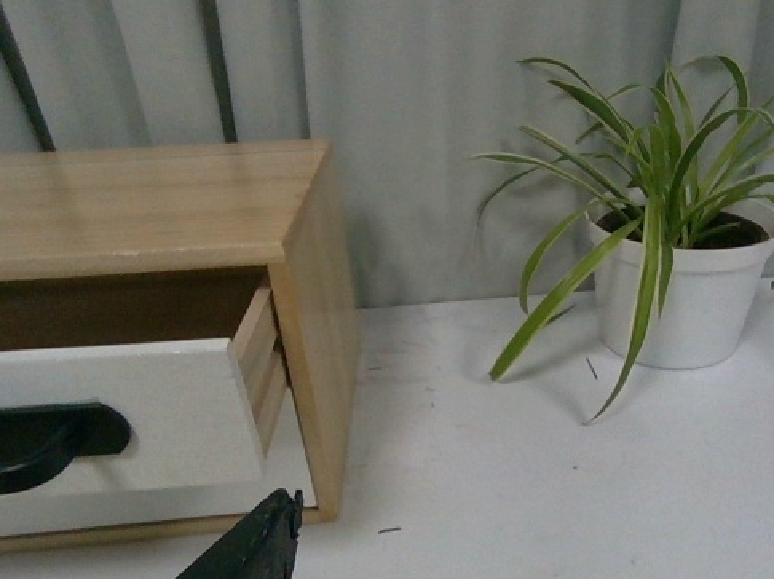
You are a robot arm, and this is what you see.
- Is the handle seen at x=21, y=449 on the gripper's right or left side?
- Easy: left.
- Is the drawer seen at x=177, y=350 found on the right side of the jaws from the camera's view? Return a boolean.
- false
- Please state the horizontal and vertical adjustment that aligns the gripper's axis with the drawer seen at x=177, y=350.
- The alignment correction needed for the drawer seen at x=177, y=350 in the tool frame is 13.7cm left and 6.7cm down.
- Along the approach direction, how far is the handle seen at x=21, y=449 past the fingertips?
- Close to 13.1cm.
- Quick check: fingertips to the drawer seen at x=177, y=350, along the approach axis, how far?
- 15.9cm more.
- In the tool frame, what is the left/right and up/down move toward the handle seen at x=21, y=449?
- It's 20.0cm left and 9.9cm down in the gripper's frame.
